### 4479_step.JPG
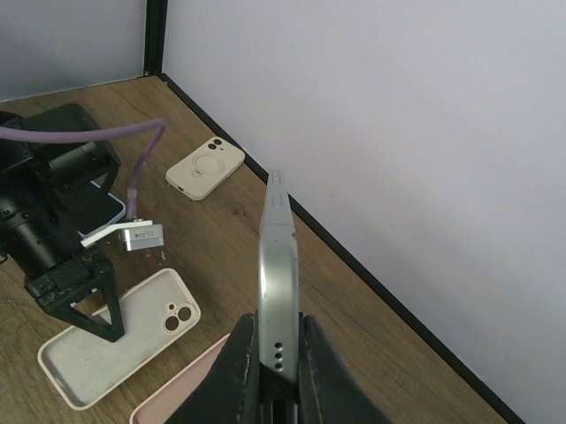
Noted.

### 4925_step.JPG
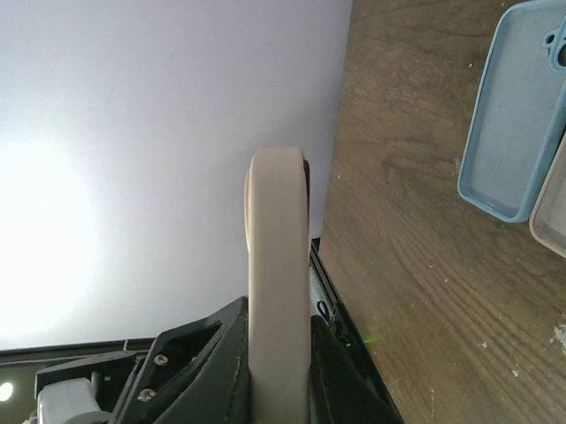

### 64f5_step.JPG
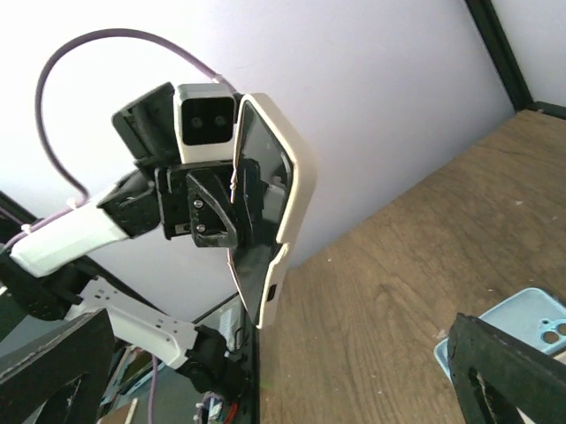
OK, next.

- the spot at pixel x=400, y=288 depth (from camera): 57.2 cm
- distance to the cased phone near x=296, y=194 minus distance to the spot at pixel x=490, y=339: 7.7 cm
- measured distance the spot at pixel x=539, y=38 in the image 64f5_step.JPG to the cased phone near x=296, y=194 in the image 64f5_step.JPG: 68.4 cm
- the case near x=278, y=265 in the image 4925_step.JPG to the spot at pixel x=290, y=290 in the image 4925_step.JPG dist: 0.6 cm
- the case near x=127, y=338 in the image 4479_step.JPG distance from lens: 37.2 cm
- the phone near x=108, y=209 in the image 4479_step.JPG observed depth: 49.1 cm
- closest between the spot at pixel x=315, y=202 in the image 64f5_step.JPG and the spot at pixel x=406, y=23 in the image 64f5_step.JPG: the spot at pixel x=406, y=23 in the image 64f5_step.JPG
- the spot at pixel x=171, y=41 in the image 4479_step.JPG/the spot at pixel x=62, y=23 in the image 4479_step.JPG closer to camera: the spot at pixel x=62, y=23 in the image 4479_step.JPG
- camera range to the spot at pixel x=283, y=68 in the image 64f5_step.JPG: 68.6 cm
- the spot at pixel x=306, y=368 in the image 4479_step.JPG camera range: 6.9 cm
